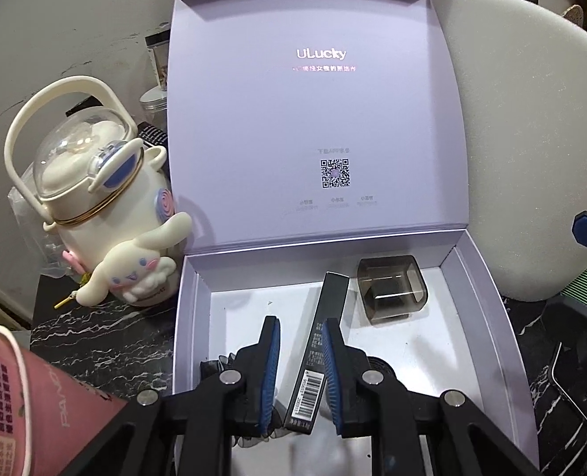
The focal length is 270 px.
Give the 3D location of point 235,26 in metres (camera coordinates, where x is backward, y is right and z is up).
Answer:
(-0.152, -0.043, 0.158)

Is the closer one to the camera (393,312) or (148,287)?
(148,287)

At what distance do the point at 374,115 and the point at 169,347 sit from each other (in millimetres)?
239

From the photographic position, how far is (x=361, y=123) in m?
0.17

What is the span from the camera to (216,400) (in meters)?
0.07

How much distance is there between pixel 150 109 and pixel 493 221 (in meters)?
0.38

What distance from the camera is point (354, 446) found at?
14.3cm

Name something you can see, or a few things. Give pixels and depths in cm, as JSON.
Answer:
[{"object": "marble counter", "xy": [100, 336], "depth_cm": 20.0}, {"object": "box", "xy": [495, 310], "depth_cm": 15.3}, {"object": "dark carton", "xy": [315, 359], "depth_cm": 16.2}, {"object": "white bottle", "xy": [100, 203], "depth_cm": 13.0}, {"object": "smoky case", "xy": [390, 289], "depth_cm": 18.5}]

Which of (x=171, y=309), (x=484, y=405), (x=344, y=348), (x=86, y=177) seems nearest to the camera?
(x=344, y=348)

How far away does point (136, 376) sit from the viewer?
179 mm

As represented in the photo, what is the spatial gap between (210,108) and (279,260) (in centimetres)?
11.9

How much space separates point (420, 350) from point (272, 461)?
0.14 metres

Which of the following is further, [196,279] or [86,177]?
[196,279]

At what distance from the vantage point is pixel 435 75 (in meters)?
0.16

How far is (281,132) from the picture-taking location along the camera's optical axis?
0.17m

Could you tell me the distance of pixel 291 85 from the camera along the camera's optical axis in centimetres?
16.3

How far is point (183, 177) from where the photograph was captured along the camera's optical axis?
0.17 m

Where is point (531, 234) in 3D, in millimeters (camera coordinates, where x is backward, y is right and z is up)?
(-161, 197, 7)
